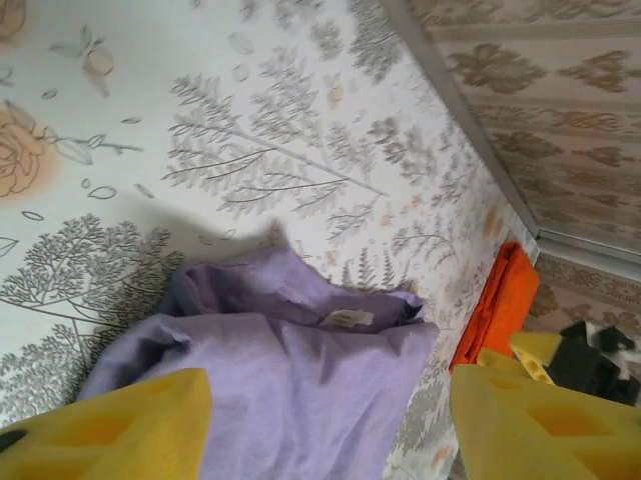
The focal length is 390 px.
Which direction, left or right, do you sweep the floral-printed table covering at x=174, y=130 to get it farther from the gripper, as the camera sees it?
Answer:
left
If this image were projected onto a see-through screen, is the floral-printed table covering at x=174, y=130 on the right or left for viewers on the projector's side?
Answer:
left
